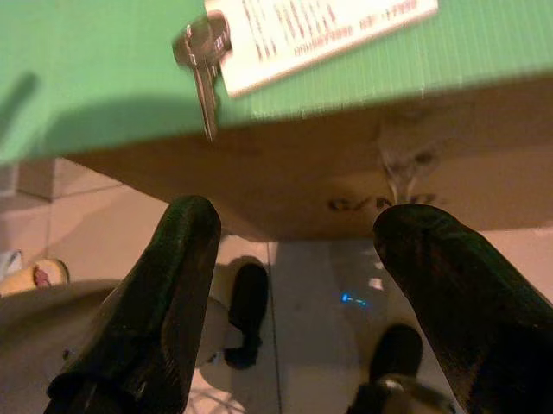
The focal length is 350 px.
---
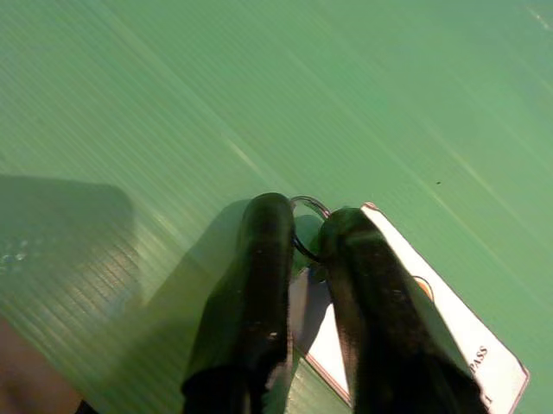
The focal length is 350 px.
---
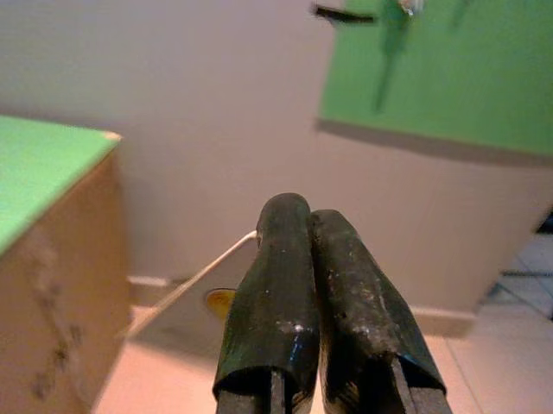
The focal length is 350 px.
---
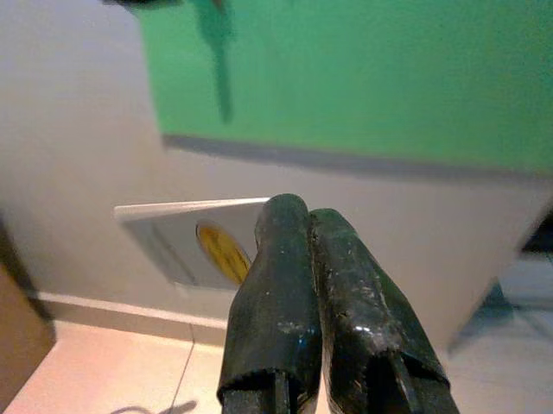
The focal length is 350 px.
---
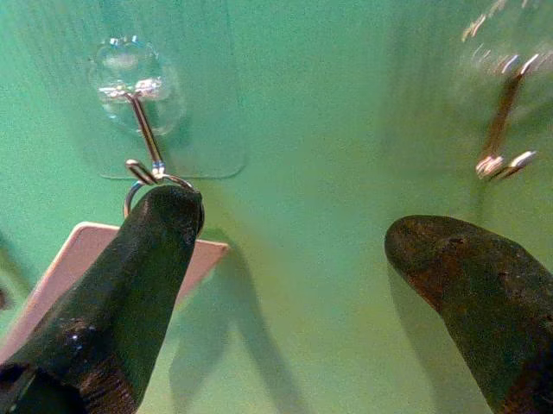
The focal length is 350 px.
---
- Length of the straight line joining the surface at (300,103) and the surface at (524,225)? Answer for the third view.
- 24.8 inches
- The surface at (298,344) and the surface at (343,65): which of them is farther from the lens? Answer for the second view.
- the surface at (343,65)
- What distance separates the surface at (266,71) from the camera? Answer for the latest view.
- 3.6 inches
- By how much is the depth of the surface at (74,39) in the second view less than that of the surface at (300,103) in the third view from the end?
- 21.1 inches
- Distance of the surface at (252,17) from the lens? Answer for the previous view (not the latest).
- 16.0 inches
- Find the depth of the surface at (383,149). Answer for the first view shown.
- 7.1 inches
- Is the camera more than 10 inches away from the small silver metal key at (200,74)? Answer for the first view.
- nope
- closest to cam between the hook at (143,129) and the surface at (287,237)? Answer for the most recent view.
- the hook at (143,129)
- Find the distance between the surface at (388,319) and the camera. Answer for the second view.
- 2.4 inches
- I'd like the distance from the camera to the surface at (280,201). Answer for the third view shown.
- 3.7 inches
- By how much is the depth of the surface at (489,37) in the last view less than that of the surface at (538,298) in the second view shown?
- 2.3 inches
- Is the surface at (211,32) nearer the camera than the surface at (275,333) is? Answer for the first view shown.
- yep
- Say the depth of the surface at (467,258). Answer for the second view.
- 5.3 inches
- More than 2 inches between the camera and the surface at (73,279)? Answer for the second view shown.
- yep
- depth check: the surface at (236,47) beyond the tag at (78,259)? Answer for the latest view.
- nope
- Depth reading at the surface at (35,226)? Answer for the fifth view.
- 5.2 inches
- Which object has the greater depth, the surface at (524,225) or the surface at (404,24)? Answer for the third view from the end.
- the surface at (524,225)
